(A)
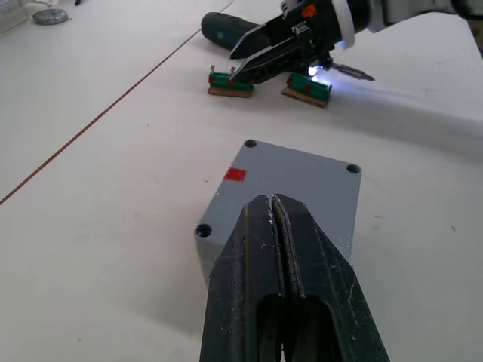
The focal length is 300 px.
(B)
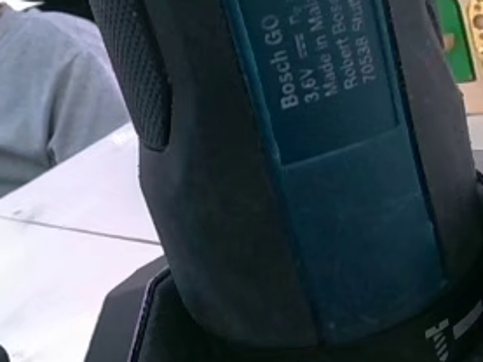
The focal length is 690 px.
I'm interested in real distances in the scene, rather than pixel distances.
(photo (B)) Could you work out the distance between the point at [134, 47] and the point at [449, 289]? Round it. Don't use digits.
four centimetres
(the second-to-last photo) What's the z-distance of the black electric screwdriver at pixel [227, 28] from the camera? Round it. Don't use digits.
thirty-six centimetres
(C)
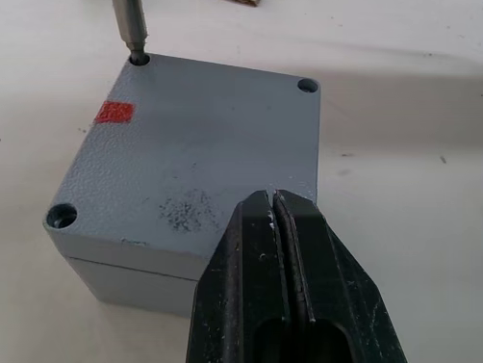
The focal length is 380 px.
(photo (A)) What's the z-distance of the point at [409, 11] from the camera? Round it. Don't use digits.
twenty-five centimetres
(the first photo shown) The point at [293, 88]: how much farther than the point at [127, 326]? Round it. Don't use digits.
fifteen centimetres
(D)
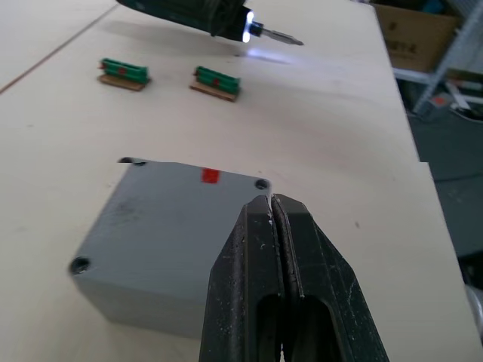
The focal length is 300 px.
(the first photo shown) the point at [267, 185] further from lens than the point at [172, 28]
no
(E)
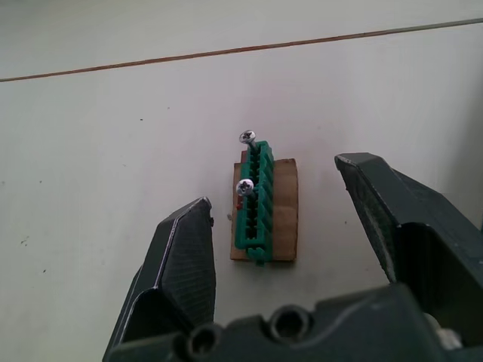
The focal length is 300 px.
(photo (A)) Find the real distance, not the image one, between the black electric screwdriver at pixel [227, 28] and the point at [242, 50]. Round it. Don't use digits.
six centimetres
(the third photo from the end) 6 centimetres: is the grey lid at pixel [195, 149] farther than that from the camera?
yes
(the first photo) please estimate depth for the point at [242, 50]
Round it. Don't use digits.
thirty-three centimetres
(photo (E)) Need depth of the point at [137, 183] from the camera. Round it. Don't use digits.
fifteen centimetres
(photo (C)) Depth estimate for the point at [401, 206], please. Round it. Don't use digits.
eighteen centimetres
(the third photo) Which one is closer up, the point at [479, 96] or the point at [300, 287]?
the point at [300, 287]
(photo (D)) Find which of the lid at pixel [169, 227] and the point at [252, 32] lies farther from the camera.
the point at [252, 32]
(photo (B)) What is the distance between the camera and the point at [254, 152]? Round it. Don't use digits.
six centimetres
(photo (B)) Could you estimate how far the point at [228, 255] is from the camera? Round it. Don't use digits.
seven centimetres
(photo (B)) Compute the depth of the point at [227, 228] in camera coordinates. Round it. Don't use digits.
seven centimetres
